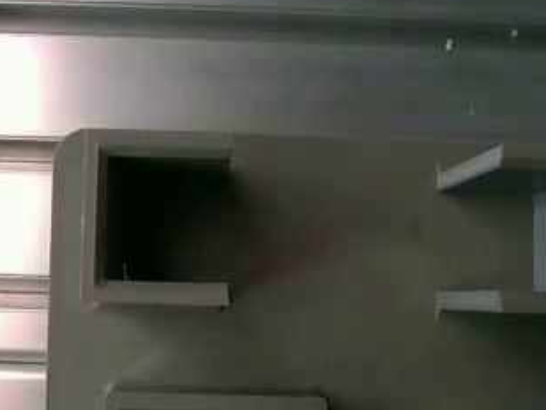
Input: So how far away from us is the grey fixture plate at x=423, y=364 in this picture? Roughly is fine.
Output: 20 cm
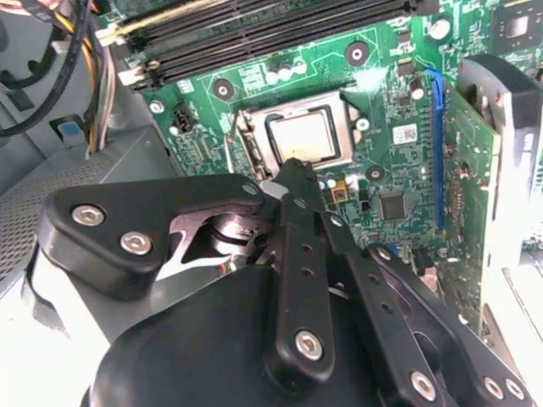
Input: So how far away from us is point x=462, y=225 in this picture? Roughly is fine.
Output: 17 cm
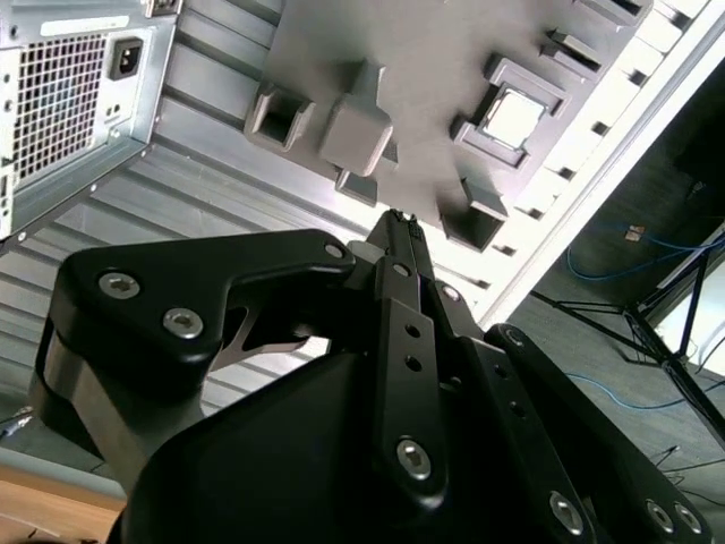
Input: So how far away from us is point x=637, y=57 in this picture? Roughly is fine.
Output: 31 cm
